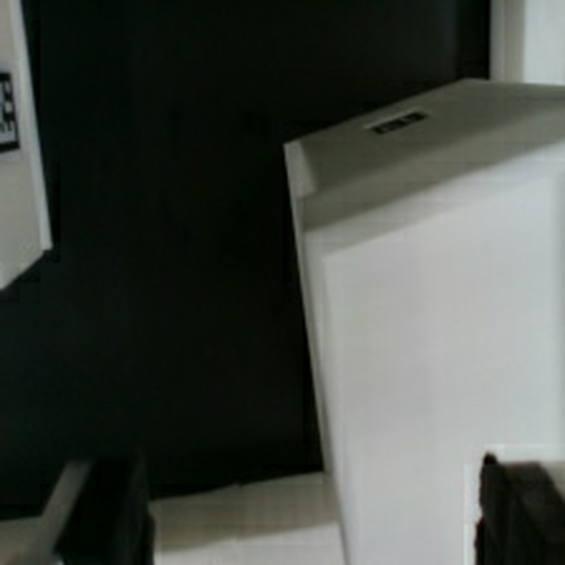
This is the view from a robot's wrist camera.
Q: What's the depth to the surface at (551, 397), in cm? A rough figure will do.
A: Roughly 13 cm.
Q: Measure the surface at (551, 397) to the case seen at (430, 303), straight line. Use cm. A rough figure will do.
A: Roughly 5 cm.
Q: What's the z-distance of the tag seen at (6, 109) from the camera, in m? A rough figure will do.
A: Roughly 0.18 m.
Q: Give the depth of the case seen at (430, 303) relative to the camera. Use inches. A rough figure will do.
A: Roughly 5 in.
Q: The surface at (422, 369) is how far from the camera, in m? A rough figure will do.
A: Roughly 0.13 m.
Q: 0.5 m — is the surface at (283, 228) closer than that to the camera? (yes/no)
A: Yes.
